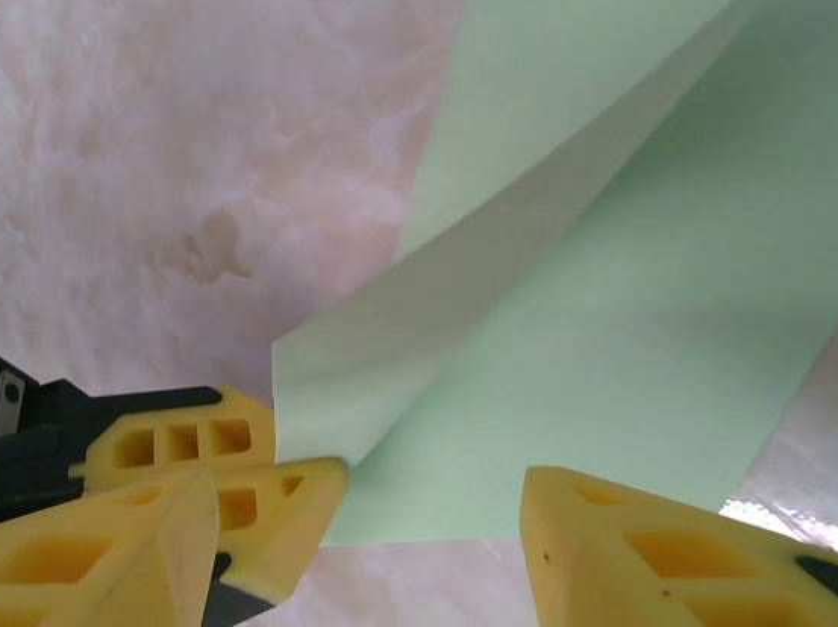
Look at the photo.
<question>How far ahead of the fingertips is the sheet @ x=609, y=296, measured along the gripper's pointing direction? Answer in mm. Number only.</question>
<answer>45</answer>
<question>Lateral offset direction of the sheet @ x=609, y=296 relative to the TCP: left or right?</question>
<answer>right</answer>
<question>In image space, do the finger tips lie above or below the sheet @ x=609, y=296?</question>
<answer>below</answer>
